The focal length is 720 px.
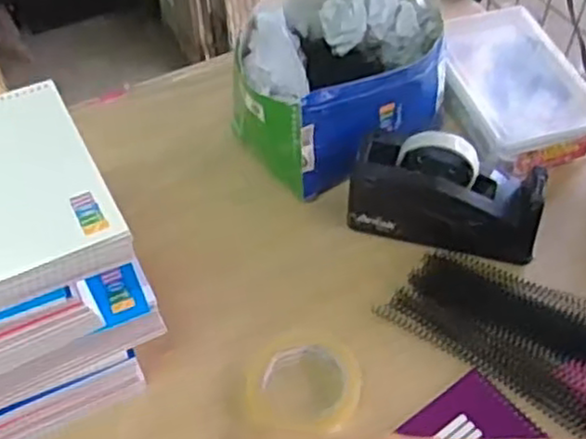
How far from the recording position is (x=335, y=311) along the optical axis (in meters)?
0.746

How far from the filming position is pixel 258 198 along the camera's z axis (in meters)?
0.845

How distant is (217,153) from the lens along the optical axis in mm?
879

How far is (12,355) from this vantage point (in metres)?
0.585

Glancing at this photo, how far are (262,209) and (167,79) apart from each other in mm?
268

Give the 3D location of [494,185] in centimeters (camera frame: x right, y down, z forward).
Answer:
(22.0, -3.6, 77.8)

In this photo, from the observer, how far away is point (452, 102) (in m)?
0.941

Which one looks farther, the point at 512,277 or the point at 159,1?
the point at 159,1

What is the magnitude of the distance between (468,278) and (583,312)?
0.121 meters

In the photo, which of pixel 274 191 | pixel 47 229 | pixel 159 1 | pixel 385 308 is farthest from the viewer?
pixel 159 1

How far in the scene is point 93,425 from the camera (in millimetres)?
654

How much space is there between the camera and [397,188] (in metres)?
0.750

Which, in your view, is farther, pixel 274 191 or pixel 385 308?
pixel 274 191

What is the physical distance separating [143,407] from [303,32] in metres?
0.491

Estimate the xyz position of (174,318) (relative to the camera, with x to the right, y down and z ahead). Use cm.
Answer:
(-13.2, 11.3, 80.6)

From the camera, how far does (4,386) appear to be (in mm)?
606

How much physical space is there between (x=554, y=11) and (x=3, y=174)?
767 mm

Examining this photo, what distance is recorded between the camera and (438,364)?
0.685 m

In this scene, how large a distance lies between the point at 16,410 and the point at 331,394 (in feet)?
0.920

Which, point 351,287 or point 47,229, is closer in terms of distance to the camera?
point 47,229

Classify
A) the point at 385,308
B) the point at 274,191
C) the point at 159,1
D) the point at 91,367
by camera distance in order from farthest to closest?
1. the point at 159,1
2. the point at 274,191
3. the point at 385,308
4. the point at 91,367

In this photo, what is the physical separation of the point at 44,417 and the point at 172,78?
0.517 metres

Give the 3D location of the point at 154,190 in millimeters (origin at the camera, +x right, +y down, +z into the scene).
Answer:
(-163, -32, 867)
